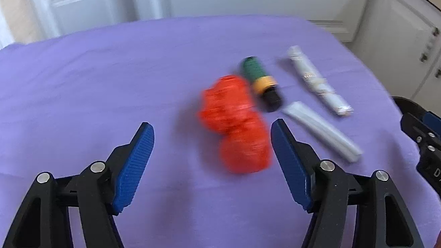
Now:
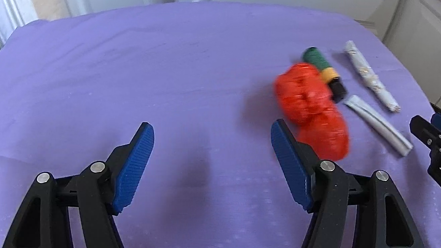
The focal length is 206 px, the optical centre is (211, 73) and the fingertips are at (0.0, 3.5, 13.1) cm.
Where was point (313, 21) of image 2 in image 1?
[262, 29]
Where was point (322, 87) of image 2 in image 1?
[245, 99]
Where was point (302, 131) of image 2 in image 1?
[222, 142]
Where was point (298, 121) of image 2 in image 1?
[219, 133]
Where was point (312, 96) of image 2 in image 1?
[229, 109]
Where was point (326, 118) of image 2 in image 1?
[246, 130]
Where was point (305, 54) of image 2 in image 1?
[243, 64]
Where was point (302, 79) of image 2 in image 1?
[223, 92]
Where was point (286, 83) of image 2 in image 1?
[206, 97]
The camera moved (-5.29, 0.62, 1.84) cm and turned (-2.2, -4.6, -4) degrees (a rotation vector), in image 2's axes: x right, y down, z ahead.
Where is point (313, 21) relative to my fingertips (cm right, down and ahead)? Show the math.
Match in image 1: (262, 29)
Lens distortion: too large to triangulate
Depth ≈ 30.3 cm
Right of the camera ≈ 16.8 cm
Down from the camera ≈ -8.5 cm
Offset = (right, down, depth) - fingertips = (16.8, -8.5, 30.3) - (0.0, 3.5, 13.1) = (16.8, -12.0, 17.2) cm
Between the fingers? no
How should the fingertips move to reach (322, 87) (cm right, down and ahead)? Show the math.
Match in image 1: (245, 99)
Lens distortion: too large to triangulate
Depth ≈ 15.3 cm
Right of the camera ≈ 9.2 cm
Down from the camera ≈ 1.2 cm
Offset = (right, down, depth) - fingertips = (9.2, 1.2, 15.3) - (0.0, 3.5, 13.1) = (9.2, -2.3, 2.2) cm
Between the fingers? no
